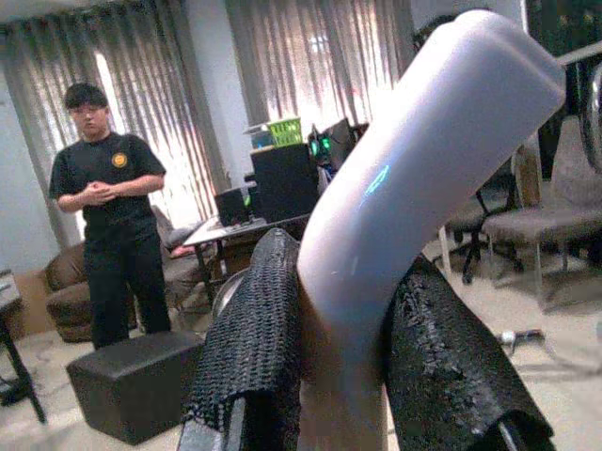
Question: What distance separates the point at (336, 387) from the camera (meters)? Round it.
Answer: Somewhere near 0.08 meters.

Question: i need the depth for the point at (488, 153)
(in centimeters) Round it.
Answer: 7 centimeters from the camera.

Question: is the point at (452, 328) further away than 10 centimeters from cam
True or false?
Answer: false

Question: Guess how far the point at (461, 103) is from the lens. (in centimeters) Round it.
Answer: The camera is 7 centimeters from the point at (461, 103).

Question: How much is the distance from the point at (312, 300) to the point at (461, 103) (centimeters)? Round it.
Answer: roughly 4 centimeters

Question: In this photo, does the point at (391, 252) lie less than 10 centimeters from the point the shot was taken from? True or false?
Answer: true

